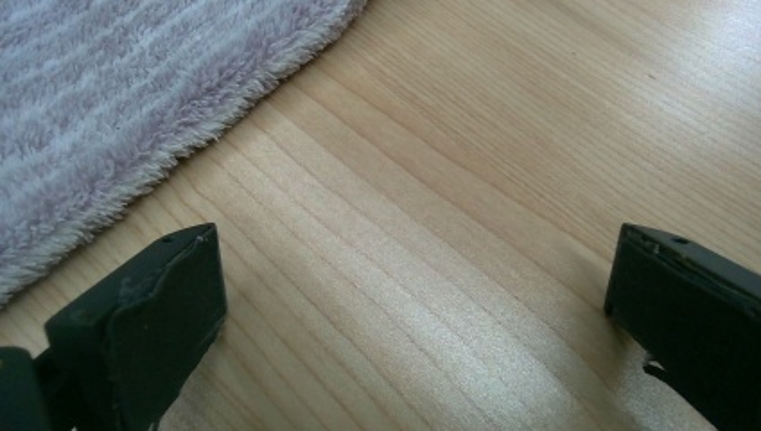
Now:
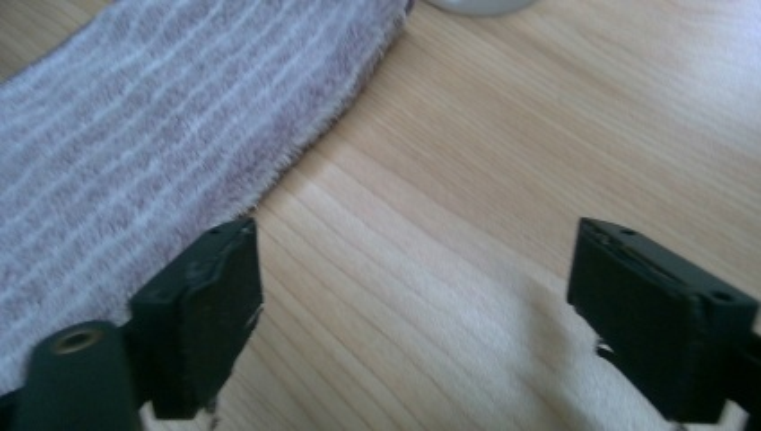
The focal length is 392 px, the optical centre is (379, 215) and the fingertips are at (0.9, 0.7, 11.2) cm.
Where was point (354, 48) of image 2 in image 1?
out of view
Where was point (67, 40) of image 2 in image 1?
out of view
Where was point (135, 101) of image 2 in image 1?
[69, 5]
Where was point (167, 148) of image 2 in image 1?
[108, 61]
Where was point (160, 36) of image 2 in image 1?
out of view
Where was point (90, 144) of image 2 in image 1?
[3, 48]
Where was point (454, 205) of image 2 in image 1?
[456, 154]
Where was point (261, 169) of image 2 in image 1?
[226, 93]
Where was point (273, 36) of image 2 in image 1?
out of view
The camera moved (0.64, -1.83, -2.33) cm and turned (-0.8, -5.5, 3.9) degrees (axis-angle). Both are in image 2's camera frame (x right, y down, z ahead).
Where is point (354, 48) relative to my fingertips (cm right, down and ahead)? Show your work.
Same point in image 1: out of view, so can't triangulate
Depth: about 15.1 cm
Right of the camera = (x - centre x) * depth / focal length = (354 - 379) * 15.1 / 392 = -1.0 cm
Down from the camera = (y - centre y) * depth / focal length = (48 - 215) * 15.1 / 392 = -6.4 cm
From the fingertips = (right, down, depth) - fingertips = (-1.0, -6.4, 15.1) - (0.9, 0.7, 11.2) = (-1.9, -7.1, 3.9) cm
Between the fingers? no
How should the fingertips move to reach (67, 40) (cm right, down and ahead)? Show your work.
Same point in image 1: out of view, so can't triangulate
Depth: about 18.7 cm
Right of the camera: about -15.1 cm
Down from the camera: about -8.4 cm
From the fingertips = (right, down, depth) - fingertips = (-15.1, -8.4, 18.7) - (0.9, 0.7, 11.2) = (-16.0, -9.1, 7.5) cm
Between the fingers? no
